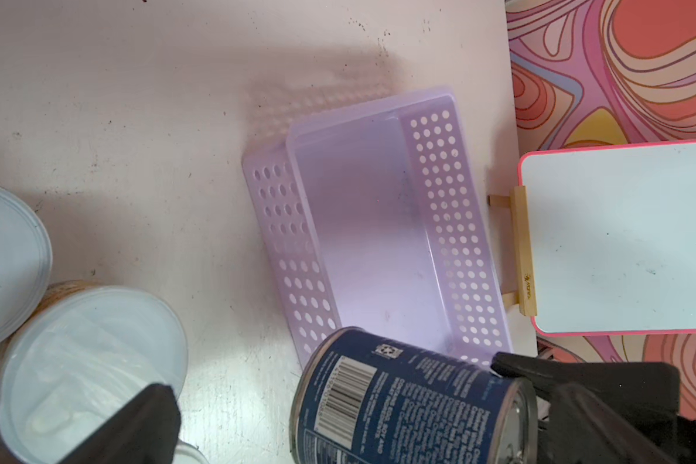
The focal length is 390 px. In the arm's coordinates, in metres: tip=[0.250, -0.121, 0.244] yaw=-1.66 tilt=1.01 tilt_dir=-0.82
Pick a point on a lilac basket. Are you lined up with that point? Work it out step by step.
Lilac basket: at (362, 189)
Where the gripper would land if lowered straight down: (144, 339)
Gap right in the picture ≈ 0.240 m
Gap up in the picture ≈ 0.117 m
Picture right, in the arm's axes = (cos(yaw), sin(yaw)) = (cos(-1.66), sin(-1.66)) = (-0.089, -0.996)
Picture up, in the arm's axes = (-sin(yaw), cos(yaw)) = (0.996, -0.089)
Move = gap right × picture right + gap up × picture up = 0.240 × (-0.089, -0.996) + 0.117 × (0.996, -0.089) = (0.095, -0.249) m
Goal = tip + move = (0.250, -0.121) + (0.095, -0.249) = (0.345, -0.370) m
Length of the move = √(0.095² + (-0.249)²) = 0.267 m
Lined up (within 0.02 m)? 0.267 ≥ 0.02, so no
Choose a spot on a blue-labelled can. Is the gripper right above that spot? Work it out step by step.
Blue-labelled can: at (413, 431)
Where the gripper would land if lowered straight down: (144, 339)
Gap right in the picture ≈ 0.083 m
Gap up in the picture ≈ -0.036 m
Picture right, in the arm's axes = (cos(yaw), sin(yaw)) = (cos(-1.66), sin(-1.66)) = (-0.089, -0.996)
Picture up, in the arm's axes = (-sin(yaw), cos(yaw)) = (0.996, -0.089)
Move = gap right × picture right + gap up × picture up = 0.083 × (-0.089, -0.996) + (-0.036) × (0.996, -0.089) = (-0.043, -0.079) m
Goal = tip + move = (0.250, -0.121) + (-0.043, -0.079) = (0.207, -0.200) m
Length of the move = √((-0.043)² + (-0.079)²) = 0.090 m
Lined up (within 0.02 m)? 0.090 ≥ 0.02, so no
